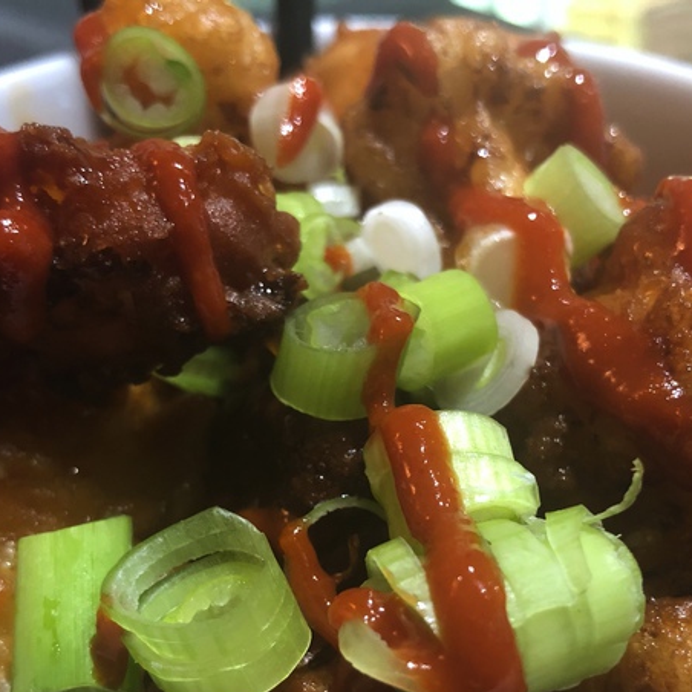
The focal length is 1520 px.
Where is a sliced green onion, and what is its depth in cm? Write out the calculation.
Position in the image: (541, 602)
Endpoints: (342, 629), (642, 584)
Size in pixels = √((642 - 342)² + (629 - 584)²) = 303 px
Physical size ≈ 2.7 cm
Depth = focal length × physical size / size in pixels = 1520 × 2.7 / 303 = 13.5 cm
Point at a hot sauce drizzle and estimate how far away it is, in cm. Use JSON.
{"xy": [460, 610], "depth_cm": 12.9}
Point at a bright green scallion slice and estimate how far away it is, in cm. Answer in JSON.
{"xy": [68, 628], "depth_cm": 14.1}
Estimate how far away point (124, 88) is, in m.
0.190
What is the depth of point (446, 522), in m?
0.135
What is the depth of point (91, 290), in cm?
14.8
